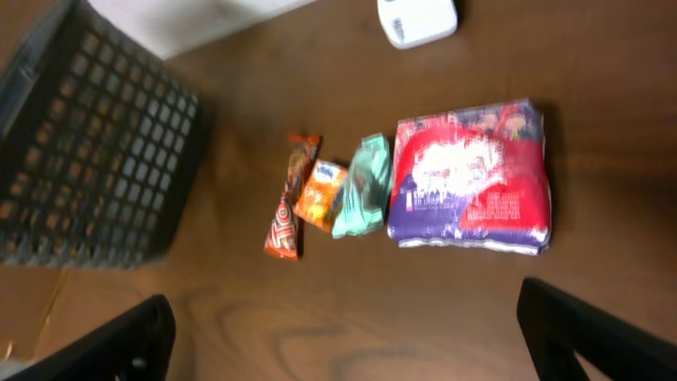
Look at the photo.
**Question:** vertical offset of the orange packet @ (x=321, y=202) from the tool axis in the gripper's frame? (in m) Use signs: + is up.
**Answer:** -0.111

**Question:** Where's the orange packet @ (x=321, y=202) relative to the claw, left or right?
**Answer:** left

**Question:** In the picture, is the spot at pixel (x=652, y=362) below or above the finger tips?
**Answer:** below

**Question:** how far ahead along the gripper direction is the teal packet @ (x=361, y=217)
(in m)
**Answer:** 0.233

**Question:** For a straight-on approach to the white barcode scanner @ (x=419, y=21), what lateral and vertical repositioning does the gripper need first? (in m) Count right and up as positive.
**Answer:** [+0.099, +0.084]

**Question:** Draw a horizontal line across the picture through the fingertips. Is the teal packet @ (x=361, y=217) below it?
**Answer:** no

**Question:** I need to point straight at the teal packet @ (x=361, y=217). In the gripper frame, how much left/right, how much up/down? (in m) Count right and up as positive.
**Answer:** [+0.025, -0.099]

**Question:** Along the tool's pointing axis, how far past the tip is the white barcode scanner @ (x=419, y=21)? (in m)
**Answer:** 0.389

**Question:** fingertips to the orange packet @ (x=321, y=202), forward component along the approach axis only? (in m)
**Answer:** 0.289

